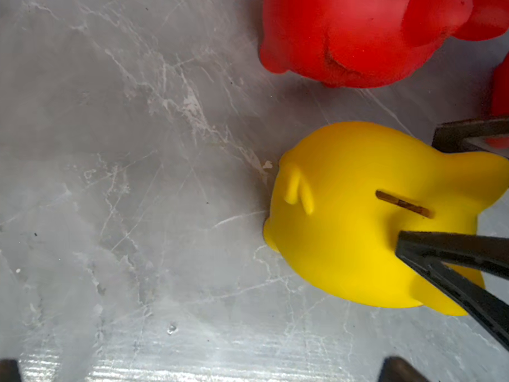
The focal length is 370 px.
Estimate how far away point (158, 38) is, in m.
0.268
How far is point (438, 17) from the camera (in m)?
0.188
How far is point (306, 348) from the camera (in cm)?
27.1
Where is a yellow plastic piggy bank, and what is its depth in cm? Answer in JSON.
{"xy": [364, 183], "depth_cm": 18.9}
